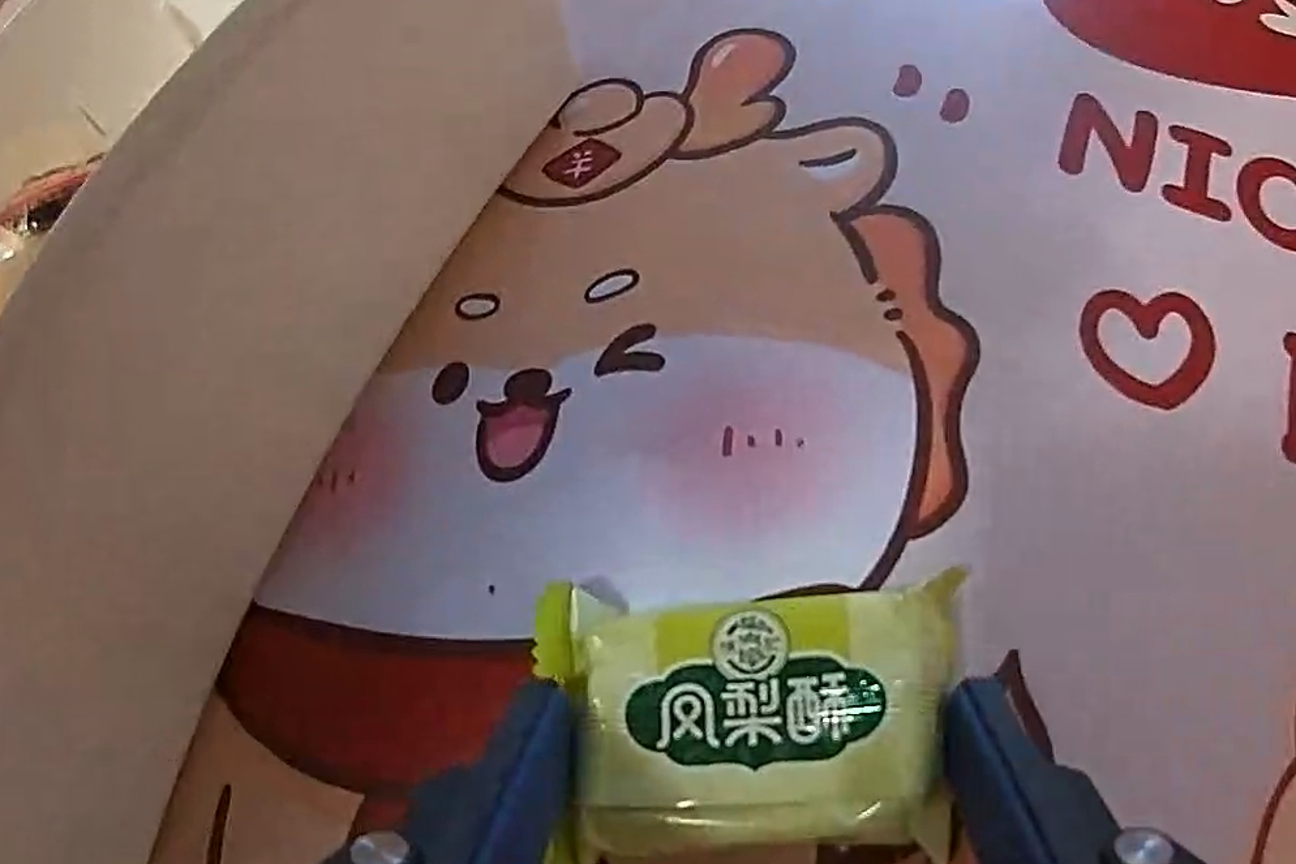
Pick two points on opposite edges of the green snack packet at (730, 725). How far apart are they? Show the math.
Actual size ≈ 5.1 cm
Edges: (579, 731), (937, 718)
Size in the image = √((937 - 579)² + (731 - 718)²) = 358 px
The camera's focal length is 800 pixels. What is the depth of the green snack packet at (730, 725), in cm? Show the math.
Depth = focal length · actual size / size in the image = 800 · 5.1 / 358 = 11.4 cm
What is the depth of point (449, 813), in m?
0.08
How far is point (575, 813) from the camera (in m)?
0.11
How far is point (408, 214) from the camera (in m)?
0.15
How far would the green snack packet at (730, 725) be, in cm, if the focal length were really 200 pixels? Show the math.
Depth = focal length · actual size / size in the image = 200 · 5.1 / 358 = 2.8 cm
